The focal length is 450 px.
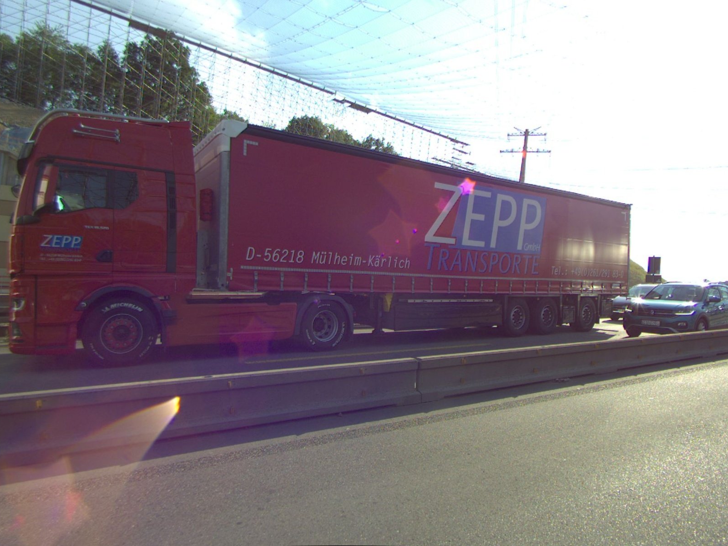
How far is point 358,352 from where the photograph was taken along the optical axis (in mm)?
8728

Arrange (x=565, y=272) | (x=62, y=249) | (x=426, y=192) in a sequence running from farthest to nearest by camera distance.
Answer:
(x=565, y=272)
(x=426, y=192)
(x=62, y=249)

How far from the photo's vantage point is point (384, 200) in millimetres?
9549

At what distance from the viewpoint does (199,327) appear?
7.39 meters

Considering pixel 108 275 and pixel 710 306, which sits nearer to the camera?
pixel 108 275

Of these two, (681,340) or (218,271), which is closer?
(218,271)

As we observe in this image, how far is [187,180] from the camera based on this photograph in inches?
288

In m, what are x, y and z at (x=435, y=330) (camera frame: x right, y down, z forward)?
(1.96, 1.51, 12.45)

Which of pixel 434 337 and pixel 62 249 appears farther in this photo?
pixel 434 337

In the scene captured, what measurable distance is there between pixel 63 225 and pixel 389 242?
5.90 metres

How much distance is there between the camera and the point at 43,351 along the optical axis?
6.24 metres

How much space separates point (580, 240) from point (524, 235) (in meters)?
2.70

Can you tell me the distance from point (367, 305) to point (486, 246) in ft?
11.8

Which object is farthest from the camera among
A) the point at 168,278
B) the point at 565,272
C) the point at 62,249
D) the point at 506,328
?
the point at 565,272

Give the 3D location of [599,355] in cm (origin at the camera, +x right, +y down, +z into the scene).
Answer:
(398, 134, 775)

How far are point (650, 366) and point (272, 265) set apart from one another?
6881 millimetres

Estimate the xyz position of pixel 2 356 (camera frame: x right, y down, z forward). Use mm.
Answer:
(-5943, 1315, 7132)

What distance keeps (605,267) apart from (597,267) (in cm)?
48

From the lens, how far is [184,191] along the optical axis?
7.30 metres

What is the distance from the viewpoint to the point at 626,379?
6901 mm

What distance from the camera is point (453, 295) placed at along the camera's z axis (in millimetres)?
11568

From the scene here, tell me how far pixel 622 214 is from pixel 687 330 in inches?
254

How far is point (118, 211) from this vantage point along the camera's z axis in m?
6.76
